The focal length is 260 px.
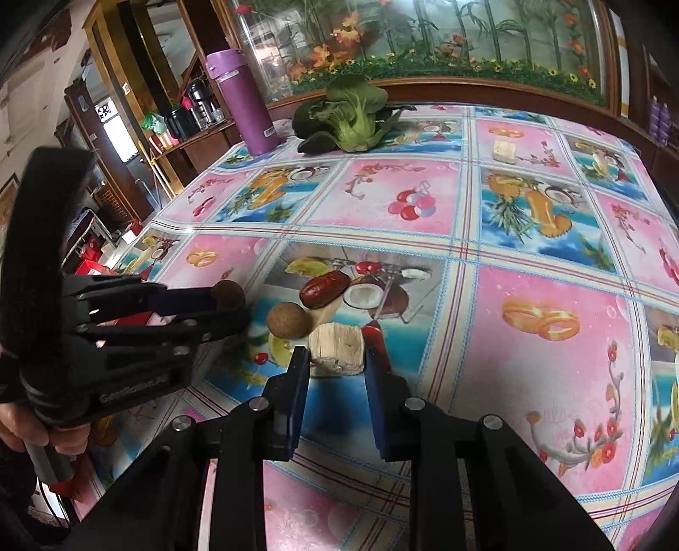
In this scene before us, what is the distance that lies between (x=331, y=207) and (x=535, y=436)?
230 millimetres

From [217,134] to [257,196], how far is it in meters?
1.252

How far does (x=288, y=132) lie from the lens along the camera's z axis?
46.7 cm

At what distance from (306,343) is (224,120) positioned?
1.615m

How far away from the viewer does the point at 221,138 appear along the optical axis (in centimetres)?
116.8

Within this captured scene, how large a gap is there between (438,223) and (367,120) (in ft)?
0.600

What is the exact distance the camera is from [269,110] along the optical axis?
1.130m

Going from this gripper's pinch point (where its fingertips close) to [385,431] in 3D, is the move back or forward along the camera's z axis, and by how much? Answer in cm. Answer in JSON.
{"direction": "back", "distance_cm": 6.3}

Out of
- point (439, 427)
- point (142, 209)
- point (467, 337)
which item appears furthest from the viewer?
point (142, 209)

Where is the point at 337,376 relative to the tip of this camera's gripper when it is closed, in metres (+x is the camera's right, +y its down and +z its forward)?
(0.000, 0.010, 0.001)

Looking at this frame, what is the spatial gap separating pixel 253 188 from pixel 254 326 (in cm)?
21.9

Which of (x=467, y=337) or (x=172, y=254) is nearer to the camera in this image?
(x=467, y=337)

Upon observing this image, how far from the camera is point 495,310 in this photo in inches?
5.01

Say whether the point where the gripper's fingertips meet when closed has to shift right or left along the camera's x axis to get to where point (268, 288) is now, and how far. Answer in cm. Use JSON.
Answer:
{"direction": "left", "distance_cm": 5.0}

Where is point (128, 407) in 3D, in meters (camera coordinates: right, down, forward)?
(-0.084, 0.049, 0.072)

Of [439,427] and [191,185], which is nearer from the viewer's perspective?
[439,427]

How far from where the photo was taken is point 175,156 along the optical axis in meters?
1.578

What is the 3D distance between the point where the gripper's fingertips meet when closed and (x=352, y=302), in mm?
40

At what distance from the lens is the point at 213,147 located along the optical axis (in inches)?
48.87

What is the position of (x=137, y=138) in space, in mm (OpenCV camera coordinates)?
(-1599, -1191, 1388)

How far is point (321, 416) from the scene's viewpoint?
0.118 meters

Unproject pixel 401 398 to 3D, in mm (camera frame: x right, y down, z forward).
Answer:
(22, 37, 79)

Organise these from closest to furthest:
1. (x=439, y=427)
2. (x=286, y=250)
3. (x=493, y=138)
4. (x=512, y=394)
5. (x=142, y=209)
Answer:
(x=439, y=427)
(x=512, y=394)
(x=286, y=250)
(x=493, y=138)
(x=142, y=209)

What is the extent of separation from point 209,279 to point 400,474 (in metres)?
0.207

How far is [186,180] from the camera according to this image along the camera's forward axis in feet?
5.731

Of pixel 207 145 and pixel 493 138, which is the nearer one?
pixel 493 138

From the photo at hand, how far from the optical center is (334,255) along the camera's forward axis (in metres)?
0.188
